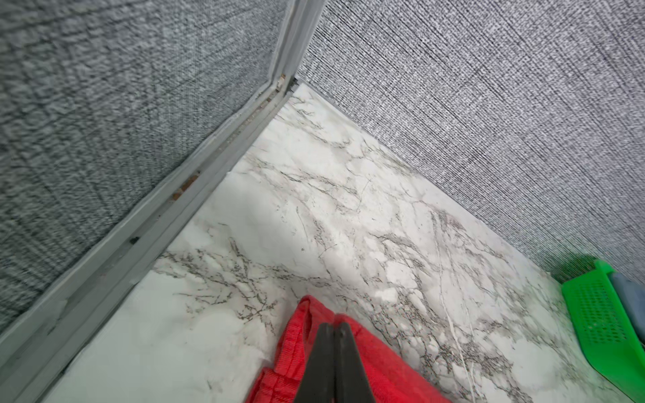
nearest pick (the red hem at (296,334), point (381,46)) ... The red hem at (296,334).
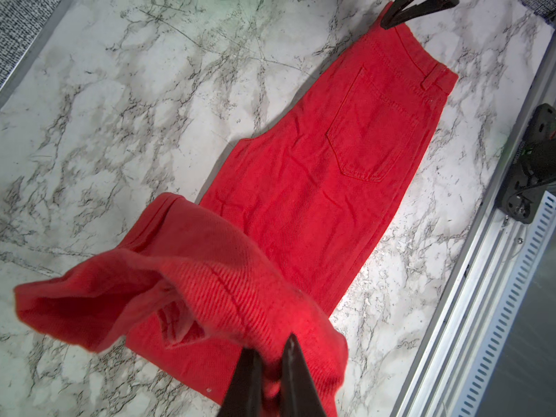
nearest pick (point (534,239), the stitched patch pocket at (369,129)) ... The stitched patch pocket at (369,129).
